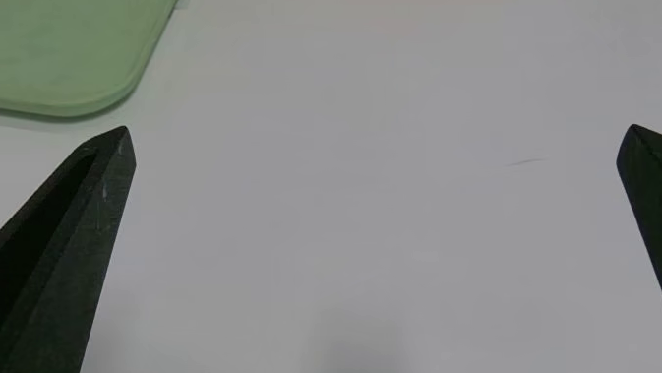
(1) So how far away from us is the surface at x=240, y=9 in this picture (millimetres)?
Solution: It's 386 mm away.
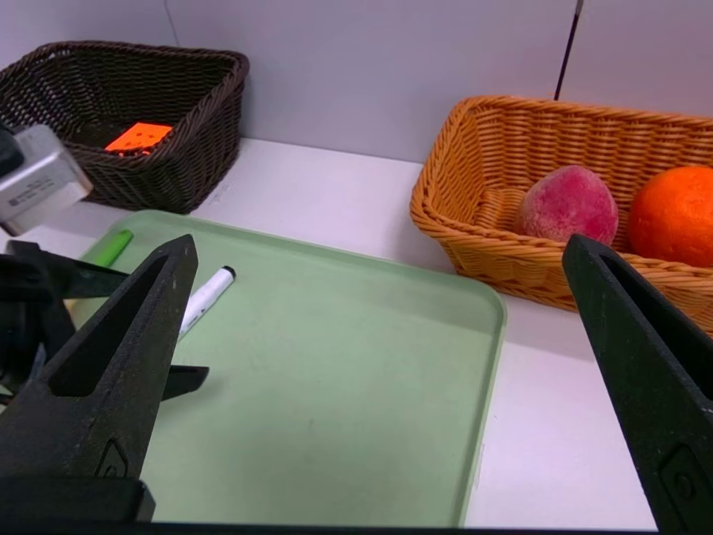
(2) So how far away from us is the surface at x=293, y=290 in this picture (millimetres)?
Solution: It's 412 mm away.
